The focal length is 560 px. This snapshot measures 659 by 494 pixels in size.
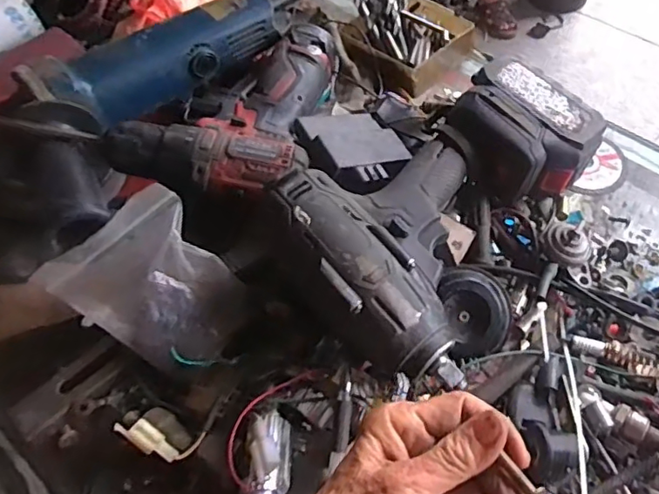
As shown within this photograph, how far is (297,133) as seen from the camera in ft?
1.536

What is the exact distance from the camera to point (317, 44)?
1.709 feet

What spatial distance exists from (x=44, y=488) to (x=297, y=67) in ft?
1.166

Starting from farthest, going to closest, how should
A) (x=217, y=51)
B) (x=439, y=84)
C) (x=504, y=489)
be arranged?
(x=439, y=84) → (x=217, y=51) → (x=504, y=489)

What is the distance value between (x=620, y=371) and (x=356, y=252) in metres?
0.200

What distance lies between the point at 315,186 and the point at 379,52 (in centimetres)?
25.2

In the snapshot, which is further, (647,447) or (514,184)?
(514,184)

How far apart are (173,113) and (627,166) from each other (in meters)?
0.413

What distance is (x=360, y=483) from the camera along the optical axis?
0.892 ft

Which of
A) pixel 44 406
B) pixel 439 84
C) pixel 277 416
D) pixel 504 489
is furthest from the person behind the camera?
pixel 439 84

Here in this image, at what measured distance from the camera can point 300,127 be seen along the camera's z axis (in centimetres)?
46.7

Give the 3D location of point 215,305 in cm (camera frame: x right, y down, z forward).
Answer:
(-7.2, 3.7, 40.8)

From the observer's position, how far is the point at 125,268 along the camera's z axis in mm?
407

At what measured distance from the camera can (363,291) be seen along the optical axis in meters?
0.348

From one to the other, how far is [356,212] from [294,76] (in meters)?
0.174

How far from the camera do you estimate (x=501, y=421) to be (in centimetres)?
26.4

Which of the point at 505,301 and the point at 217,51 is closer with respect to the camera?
the point at 505,301

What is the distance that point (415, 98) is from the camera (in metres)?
0.557

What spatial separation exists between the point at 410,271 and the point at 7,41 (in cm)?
50.2

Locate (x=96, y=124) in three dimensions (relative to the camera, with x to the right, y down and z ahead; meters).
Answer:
(-0.177, -0.099, 0.483)

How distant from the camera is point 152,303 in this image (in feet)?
1.312

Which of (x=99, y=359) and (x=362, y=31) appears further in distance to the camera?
(x=362, y=31)

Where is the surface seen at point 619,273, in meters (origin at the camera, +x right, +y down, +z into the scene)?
(0.230, 0.021, 0.413)
